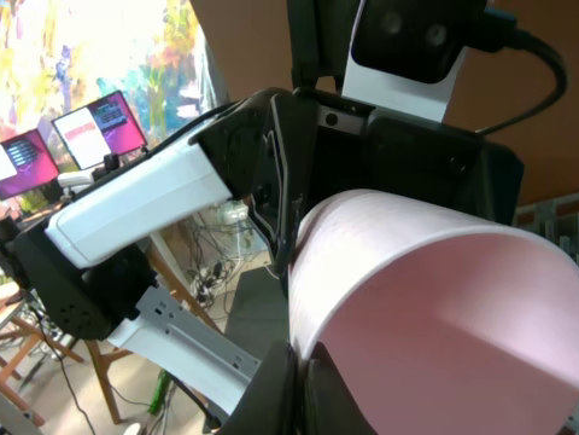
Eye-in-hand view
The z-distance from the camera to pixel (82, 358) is 2379 mm.
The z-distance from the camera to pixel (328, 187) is 196 mm.
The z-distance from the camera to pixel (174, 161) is 291 mm.
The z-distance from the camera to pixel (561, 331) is 100 mm.
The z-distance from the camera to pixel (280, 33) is 727 mm.
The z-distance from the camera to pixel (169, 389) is 1892 mm.
